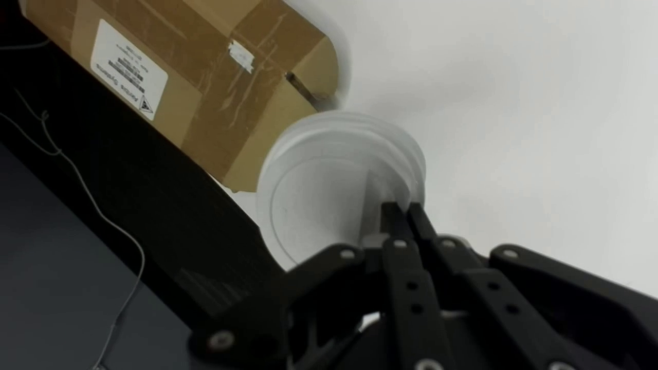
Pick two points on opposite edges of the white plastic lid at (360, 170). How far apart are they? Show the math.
Real size ~ 8.1 cm
Edge pixels: (257, 207), (420, 150)
Size in pixels = sqrt((420 - 257)**2 + (207 - 150)**2) = 173 px
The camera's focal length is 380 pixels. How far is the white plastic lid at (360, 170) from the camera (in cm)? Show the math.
Distance from the camera = focal length * real size / size in pixels = 380 * 8.1 / 173 = 17.8 cm
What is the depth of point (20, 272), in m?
1.220
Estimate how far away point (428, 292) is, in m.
0.095
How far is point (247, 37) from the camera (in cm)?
26.7
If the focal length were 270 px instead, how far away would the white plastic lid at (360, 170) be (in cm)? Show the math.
Distance from the camera = focal length * real size / size in pixels = 270 * 8.1 / 173 = 12.6 cm
